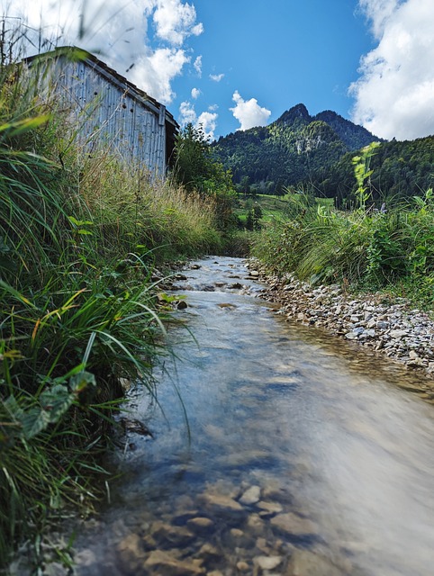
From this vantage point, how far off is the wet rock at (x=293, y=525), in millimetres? I'd say 970 millimetres.
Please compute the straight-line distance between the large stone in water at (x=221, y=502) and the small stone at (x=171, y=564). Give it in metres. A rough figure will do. That's roughly 0.17 metres.
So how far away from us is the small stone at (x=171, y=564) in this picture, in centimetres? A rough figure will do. It's roughly 89 centimetres from the lens.
